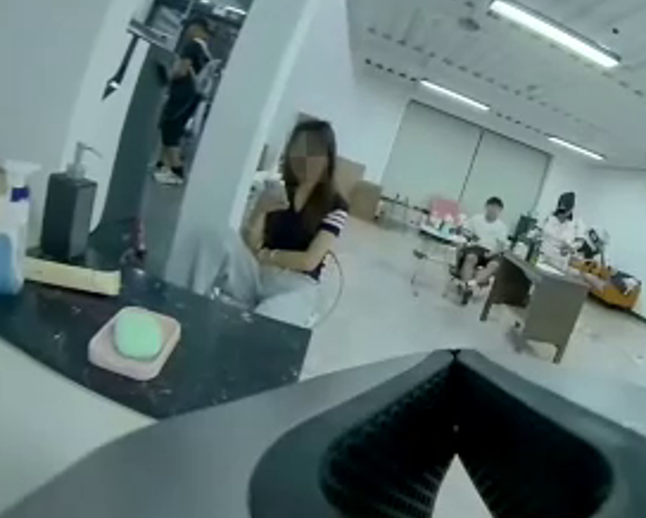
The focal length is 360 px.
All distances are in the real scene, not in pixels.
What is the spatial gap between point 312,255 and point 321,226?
12.3 cm

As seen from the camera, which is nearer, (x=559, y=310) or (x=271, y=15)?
(x=271, y=15)

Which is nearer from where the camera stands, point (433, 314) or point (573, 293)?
point (573, 293)

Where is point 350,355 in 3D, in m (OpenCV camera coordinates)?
(0.153, 0.597, 2.287)

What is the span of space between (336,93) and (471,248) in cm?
294.2

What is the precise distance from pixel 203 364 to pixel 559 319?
288.9cm

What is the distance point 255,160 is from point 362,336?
140.1 centimetres

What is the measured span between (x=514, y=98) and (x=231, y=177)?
4044 millimetres

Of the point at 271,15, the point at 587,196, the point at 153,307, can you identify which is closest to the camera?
the point at 153,307

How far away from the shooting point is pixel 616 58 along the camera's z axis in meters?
1.805

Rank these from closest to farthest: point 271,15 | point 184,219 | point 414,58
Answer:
point 271,15 < point 184,219 < point 414,58

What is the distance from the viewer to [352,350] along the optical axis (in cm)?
234.6

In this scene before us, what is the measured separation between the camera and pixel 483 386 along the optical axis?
0.088m

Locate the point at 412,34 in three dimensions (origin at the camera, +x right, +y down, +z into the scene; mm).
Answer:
(977, -2796, 3828)

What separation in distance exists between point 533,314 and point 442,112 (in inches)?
123.96

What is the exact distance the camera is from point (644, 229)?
388.2 cm

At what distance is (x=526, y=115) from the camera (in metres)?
3.939

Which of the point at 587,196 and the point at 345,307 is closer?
the point at 345,307

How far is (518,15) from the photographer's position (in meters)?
1.884

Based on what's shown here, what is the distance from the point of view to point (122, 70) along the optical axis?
4.000 feet

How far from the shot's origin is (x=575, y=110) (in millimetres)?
3629

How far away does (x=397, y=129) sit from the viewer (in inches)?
186.21

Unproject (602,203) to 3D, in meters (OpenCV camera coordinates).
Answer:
(4.340, -0.721, 4.478)
